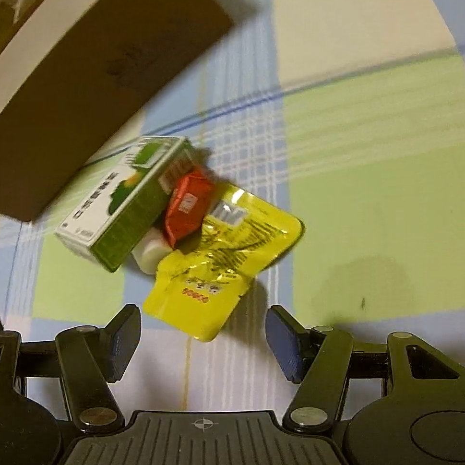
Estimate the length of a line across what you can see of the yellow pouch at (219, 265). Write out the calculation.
Real size ≈ 10.2 cm
Edge pixels: (175, 328), (265, 201)
Size in the image = √((265 − 175)² + (328 − 201)²) = 156 px
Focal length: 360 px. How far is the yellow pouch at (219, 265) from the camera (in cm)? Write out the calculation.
Distance from the camera = focal length × real size / size in the image = 360 × 10.2 / 156 = 23.5 cm
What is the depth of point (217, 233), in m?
0.245
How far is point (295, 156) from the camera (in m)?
0.241
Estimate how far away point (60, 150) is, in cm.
35.2
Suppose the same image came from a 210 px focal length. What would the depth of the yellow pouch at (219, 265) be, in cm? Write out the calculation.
Distance from the camera = focal length × real size / size in the image = 210 × 10.2 / 156 = 13.7 cm
